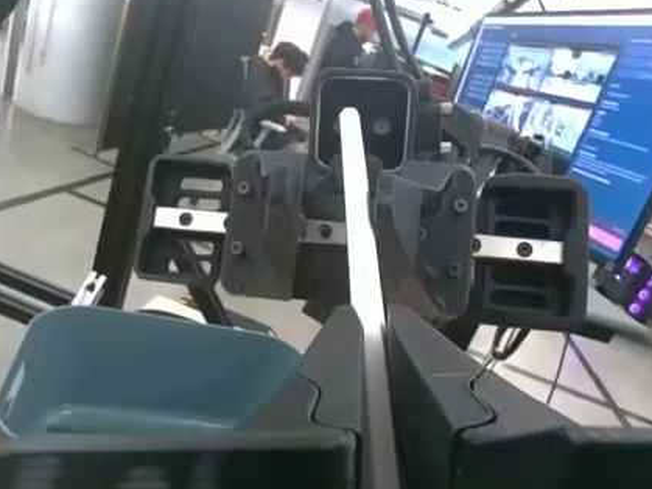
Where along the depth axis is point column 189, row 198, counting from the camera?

8.9in

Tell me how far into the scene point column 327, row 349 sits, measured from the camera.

3.3in

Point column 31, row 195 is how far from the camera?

114.1in

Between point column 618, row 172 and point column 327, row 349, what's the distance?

36.4in

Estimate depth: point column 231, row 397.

22.5in

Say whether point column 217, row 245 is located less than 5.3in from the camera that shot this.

no

